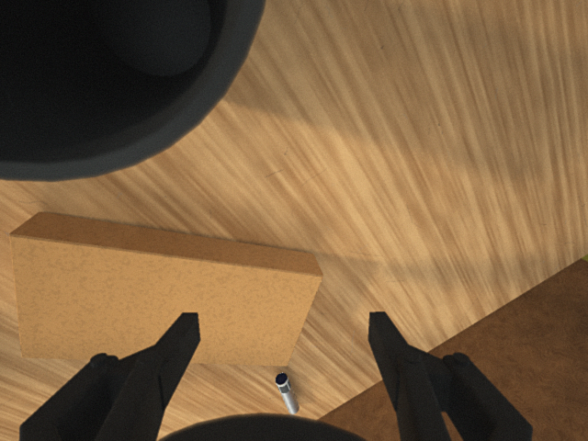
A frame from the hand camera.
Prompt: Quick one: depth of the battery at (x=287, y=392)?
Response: Approx. 23.9 cm

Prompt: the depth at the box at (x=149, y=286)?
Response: Approx. 15.4 cm

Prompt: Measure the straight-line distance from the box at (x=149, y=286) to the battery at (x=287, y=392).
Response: Approx. 15.3 cm

